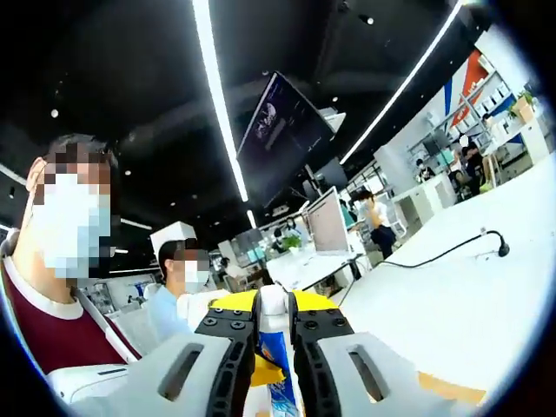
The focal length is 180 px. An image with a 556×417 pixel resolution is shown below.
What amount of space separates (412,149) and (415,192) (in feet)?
7.45

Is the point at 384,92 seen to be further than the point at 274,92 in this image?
Yes

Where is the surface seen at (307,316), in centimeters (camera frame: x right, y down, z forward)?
(1.6, 5.2, 7.7)

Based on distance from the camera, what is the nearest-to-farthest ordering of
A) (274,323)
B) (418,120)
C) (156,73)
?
(274,323) < (156,73) < (418,120)

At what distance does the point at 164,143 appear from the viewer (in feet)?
7.82

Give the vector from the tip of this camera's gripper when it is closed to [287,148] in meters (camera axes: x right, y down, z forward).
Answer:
(0.042, -0.332, 0.680)

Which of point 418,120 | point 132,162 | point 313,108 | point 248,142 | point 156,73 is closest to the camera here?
point 313,108

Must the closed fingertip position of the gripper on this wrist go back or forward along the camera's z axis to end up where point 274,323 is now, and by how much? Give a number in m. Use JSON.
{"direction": "back", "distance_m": 0.024}

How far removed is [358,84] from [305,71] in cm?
121.9

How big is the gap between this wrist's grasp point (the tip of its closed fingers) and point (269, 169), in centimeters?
87.6

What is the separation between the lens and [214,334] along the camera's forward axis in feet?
0.20

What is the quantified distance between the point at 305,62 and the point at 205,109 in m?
1.63

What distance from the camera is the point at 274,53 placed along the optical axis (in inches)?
71.03

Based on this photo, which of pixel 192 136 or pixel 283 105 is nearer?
pixel 283 105

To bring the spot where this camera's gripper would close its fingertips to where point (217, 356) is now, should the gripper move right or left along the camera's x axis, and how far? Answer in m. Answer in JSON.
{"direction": "left", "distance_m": 0.031}

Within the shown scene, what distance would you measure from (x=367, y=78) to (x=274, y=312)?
393.0 cm

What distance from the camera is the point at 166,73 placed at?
1437 mm

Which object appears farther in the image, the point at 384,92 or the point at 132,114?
the point at 384,92

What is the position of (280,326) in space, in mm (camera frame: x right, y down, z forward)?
(3, 76, 103)

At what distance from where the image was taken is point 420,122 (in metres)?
3.53

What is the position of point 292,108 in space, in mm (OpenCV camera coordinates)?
(71, -429, 692)

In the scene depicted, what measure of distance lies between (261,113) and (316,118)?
0.35 metres

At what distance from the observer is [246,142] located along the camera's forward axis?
1.05 meters

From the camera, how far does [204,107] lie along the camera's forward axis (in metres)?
2.17

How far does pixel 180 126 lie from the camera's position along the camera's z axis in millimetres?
2259

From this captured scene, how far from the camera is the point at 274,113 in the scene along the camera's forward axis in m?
0.78

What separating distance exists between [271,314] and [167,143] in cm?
308.3
